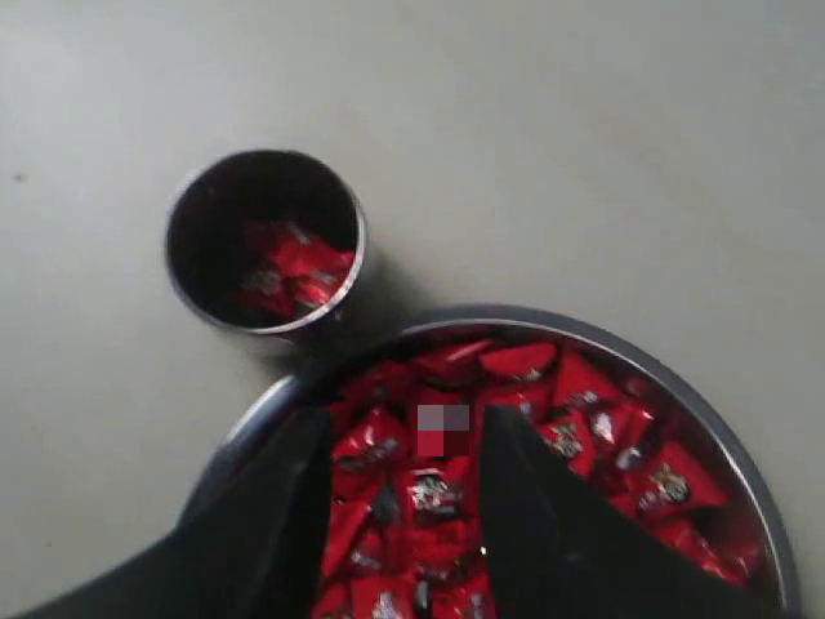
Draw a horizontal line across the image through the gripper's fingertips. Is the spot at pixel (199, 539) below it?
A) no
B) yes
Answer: B) yes
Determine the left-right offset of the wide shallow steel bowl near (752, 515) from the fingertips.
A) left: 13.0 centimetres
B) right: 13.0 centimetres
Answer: B) right: 13.0 centimetres
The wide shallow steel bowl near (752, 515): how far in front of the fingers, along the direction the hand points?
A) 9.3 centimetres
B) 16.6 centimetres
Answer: A) 9.3 centimetres
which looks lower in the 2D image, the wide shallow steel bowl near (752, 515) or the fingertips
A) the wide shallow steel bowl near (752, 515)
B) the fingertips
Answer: A) the wide shallow steel bowl near (752, 515)
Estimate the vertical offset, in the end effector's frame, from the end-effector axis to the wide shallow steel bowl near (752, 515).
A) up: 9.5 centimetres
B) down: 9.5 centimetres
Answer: B) down: 9.5 centimetres
